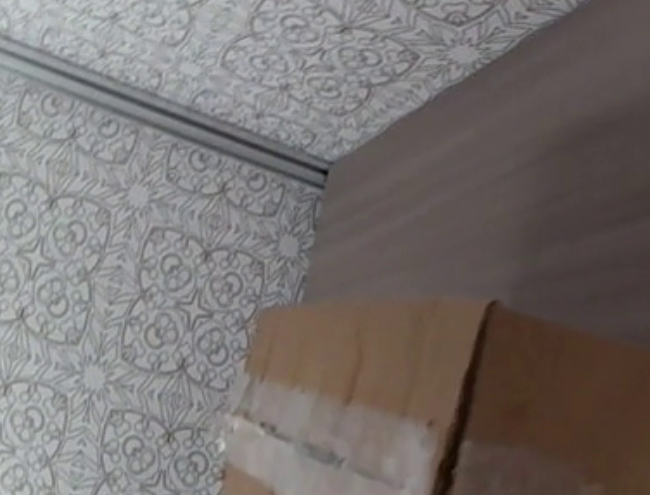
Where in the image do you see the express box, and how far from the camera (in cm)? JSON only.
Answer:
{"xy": [576, 435], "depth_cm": 22.9}

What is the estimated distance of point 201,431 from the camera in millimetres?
859

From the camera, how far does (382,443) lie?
24.9 cm

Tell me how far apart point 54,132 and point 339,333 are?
65.3cm

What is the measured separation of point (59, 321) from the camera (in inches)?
32.11

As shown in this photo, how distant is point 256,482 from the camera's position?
1.151 ft

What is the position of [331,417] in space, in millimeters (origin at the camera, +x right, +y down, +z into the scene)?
(1, 70, 294)

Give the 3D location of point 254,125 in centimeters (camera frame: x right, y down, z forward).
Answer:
(-8.9, -14.9, 89.5)

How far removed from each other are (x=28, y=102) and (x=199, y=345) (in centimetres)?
36.5

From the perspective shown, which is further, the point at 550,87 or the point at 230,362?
the point at 230,362

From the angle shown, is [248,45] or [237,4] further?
[248,45]

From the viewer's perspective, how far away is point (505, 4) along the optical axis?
1.823 feet

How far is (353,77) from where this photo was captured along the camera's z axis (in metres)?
0.732

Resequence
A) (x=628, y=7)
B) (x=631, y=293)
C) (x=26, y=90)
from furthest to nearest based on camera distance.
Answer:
(x=26, y=90)
(x=628, y=7)
(x=631, y=293)

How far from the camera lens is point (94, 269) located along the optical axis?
84.2 cm

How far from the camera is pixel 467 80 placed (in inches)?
24.95

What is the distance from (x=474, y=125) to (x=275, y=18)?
0.216 metres

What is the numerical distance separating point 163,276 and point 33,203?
184 mm
